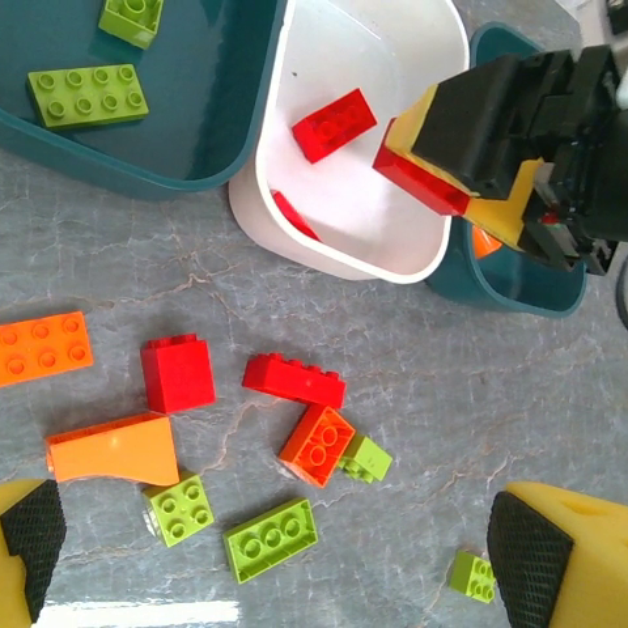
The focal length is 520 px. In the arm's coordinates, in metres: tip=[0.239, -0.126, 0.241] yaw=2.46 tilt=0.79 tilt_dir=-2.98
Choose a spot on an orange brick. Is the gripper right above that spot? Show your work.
Orange brick: pixel (38, 347)
Going straight down, the gripper lands at: (54, 418)
Offset right in the image ≈ -0.010 m
Offset up in the image ≈ 0.039 m
Image right, in the arm's axes = (cos(yaw), sin(yaw)) = (cos(2.46), sin(2.46)) = (-0.777, 0.630)
Image up, in the arm's axes = (-sin(yaw), cos(yaw)) = (-0.630, -0.777)
Move = offset right × image right + offset up × image up = -0.010 × (-0.777, 0.630) + 0.039 × (-0.630, -0.777) = (-0.017, -0.037) m
New position = tip + move = (0.239, -0.126) + (-0.017, -0.037) = (0.222, -0.163) m
Distance to move = √((-0.017)² + (-0.037)²) = 0.041 m
Lined up (within 0.02 m)? 0.041 ≥ 0.02, so no
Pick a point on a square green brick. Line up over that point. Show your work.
Square green brick: pixel (181, 513)
Going straight down, the gripper lands at: (54, 418)
Offset right in the image ≈ 0.068 m
Offset up in the image ≈ -0.058 m
Image right, in the arm's axes = (cos(yaw), sin(yaw)) = (cos(2.46), sin(2.46)) = (-0.777, 0.630)
Image up, in the arm's axes = (-sin(yaw), cos(yaw)) = (-0.630, -0.777)
Move = offset right × image right + offset up × image up = 0.068 × (-0.777, 0.630) + (-0.058) × (-0.630, -0.777) = (-0.016, 0.088) m
New position = tip + move = (0.239, -0.126) + (-0.016, 0.088) = (0.223, -0.038) m
Distance to move = √((-0.016)² + 0.088²) = 0.089 m
Lined up already (within 0.02 m)? 0.089 ≥ 0.02, so no
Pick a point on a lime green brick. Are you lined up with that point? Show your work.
Lime green brick: pixel (280, 533)
Going straight down, the gripper lands at: (54, 418)
Offset right in the image ≈ 0.141 m
Offset up in the image ≈ -0.084 m
Image right, in the arm's axes = (cos(yaw), sin(yaw)) = (cos(2.46), sin(2.46)) = (-0.777, 0.630)
Image up, in the arm's axes = (-sin(yaw), cos(yaw)) = (-0.630, -0.777)
Move = offset right × image right + offset up × image up = 0.141 × (-0.777, 0.630) + (-0.084) × (-0.630, -0.777) = (-0.057, 0.154) m
New position = tip + move = (0.239, -0.126) + (-0.057, 0.154) = (0.182, 0.028) m
Distance to move = √((-0.057)² + 0.154²) = 0.164 m
Lined up (within 0.02 m)? 0.164 ≥ 0.02, so no
